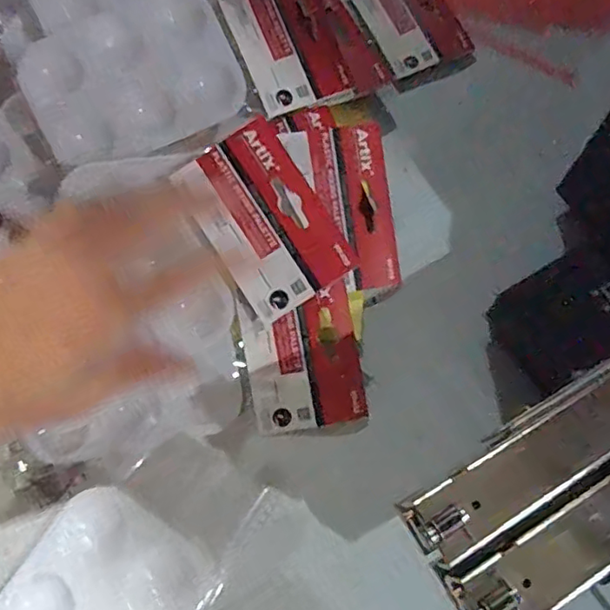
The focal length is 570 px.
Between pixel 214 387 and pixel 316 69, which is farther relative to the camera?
pixel 316 69

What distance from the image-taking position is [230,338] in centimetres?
31.5

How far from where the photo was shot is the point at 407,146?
38.8 cm

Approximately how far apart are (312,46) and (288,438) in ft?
0.822

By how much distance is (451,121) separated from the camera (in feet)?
1.287

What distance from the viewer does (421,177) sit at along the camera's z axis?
0.381 metres

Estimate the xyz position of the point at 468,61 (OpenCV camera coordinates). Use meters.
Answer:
(0.118, -0.176, 0.403)

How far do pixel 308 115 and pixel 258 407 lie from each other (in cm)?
18.8

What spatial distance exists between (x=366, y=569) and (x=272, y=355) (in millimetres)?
126

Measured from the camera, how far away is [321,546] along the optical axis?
0.312 m

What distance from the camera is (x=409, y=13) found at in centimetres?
40.9

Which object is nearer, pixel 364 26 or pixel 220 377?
pixel 220 377

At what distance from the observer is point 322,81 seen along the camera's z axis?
1.211 feet

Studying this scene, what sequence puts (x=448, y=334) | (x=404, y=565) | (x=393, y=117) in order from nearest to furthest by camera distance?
(x=404, y=565) → (x=448, y=334) → (x=393, y=117)

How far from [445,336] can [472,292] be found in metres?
0.034

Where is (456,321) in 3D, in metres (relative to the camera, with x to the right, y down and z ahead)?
(0.094, 0.010, 0.349)

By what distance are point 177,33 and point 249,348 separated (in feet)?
0.653

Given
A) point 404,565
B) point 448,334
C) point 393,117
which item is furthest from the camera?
point 393,117

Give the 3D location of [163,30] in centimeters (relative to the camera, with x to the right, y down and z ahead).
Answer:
(-8.6, -16.8, 35.2)

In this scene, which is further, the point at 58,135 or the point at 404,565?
the point at 58,135

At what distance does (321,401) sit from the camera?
12.97 inches

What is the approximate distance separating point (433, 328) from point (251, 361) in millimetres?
113

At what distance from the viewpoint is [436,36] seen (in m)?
0.408
